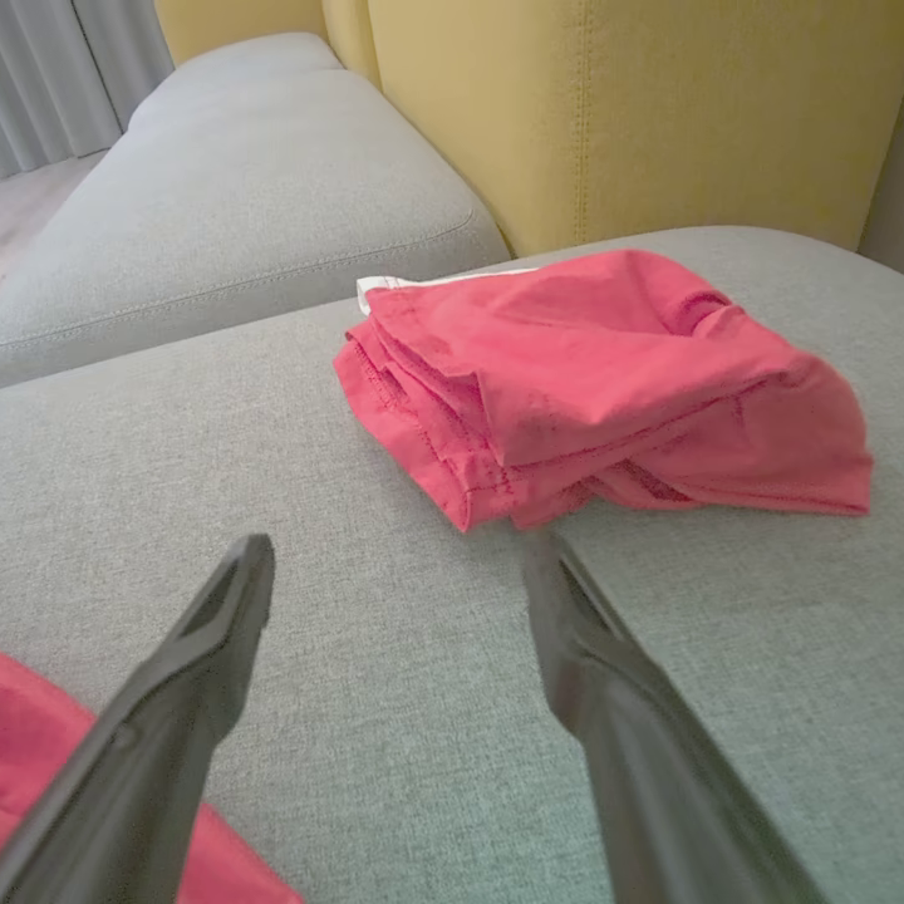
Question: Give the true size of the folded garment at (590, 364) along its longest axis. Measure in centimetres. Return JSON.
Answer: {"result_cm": 16.7}

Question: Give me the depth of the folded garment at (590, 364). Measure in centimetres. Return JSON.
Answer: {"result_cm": 19.4}

